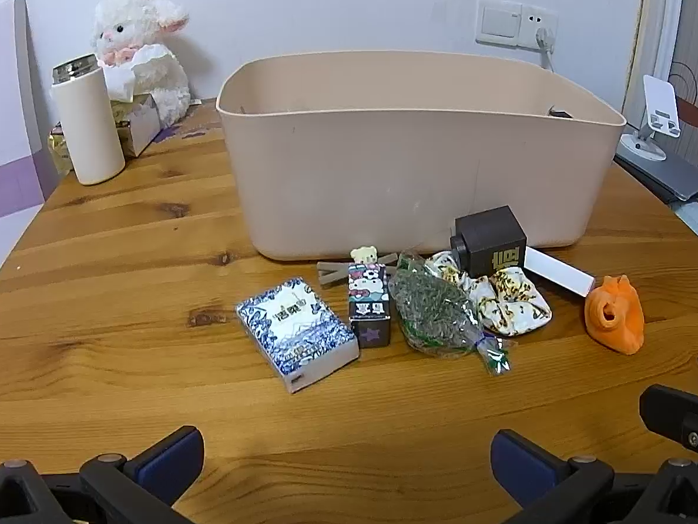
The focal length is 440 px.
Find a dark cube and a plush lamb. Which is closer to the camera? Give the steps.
Dark cube: pixel (490, 240), depth ≈ 27.3 cm
Plush lamb: pixel (131, 26), depth ≈ 47.1 cm
Depths: 27.3 < 47.1
Answer: dark cube
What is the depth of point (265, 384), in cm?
24.9
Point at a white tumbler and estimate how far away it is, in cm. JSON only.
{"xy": [79, 89], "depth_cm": 36.8}
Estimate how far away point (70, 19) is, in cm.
49.7
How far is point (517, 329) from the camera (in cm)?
26.5
